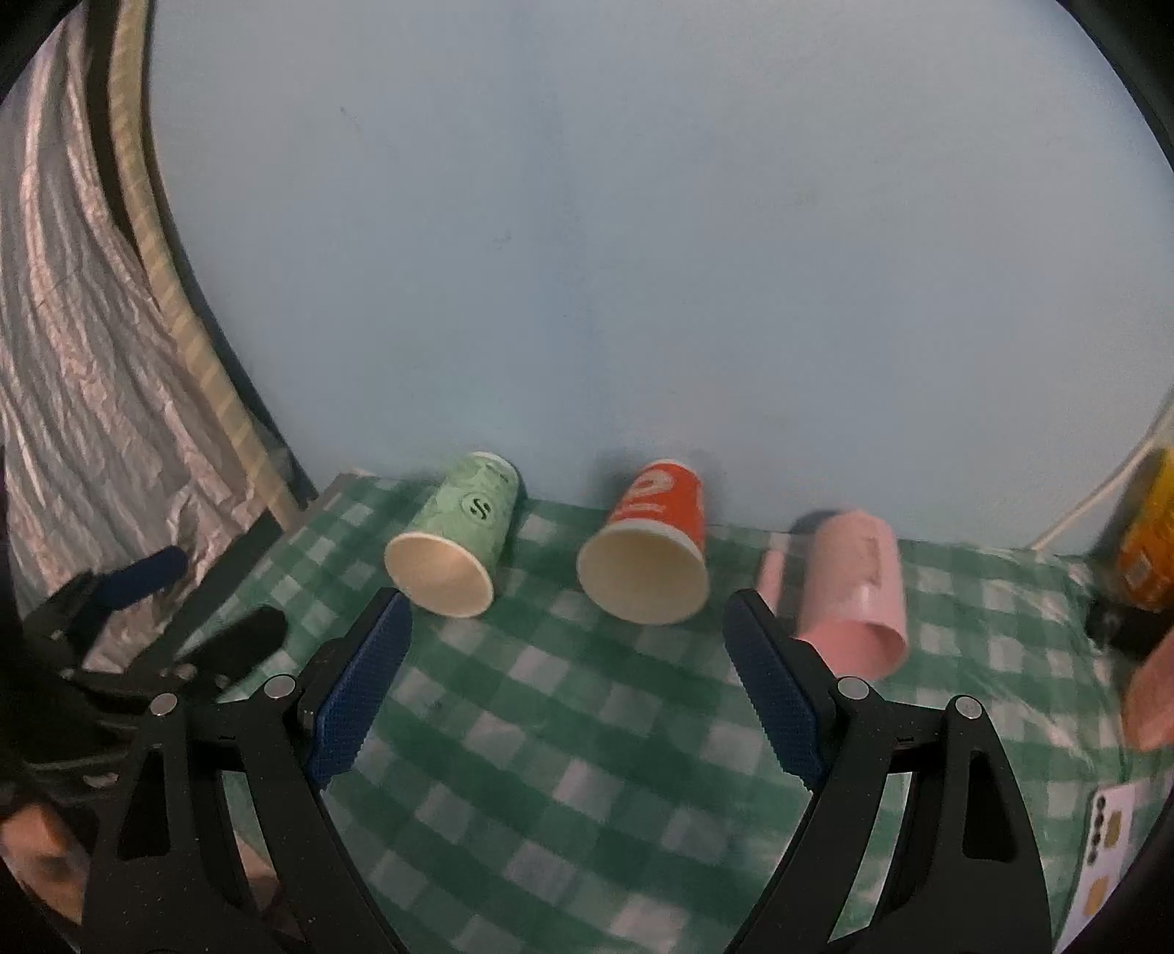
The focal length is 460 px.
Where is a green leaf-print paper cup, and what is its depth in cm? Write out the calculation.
Position in the image: (442, 561)
Edge pixels: (412, 521), (503, 542)
Apparent size = sqrt((503 - 412)**2 + (542 - 521)**2) = 93 px
Actual size ~ 6.9 cm
Depth = focal length * actual size / apparent size = 460 * 6.9 / 93 = 34.1 cm
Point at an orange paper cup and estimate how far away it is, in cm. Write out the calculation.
Position in the image: (642, 568)
Edge pixels: (582, 547), (704, 539)
Apparent size = sqrt((704 - 582)**2 + (547 - 539)**2) = 122 px
Actual size ~ 7.8 cm
Depth = focal length * actual size / apparent size = 460 * 7.8 / 122 = 29.4 cm
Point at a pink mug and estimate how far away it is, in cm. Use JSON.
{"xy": [853, 591], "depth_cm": 21.5}
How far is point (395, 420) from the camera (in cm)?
44.5
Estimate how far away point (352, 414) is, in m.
0.47
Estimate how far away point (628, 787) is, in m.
0.22
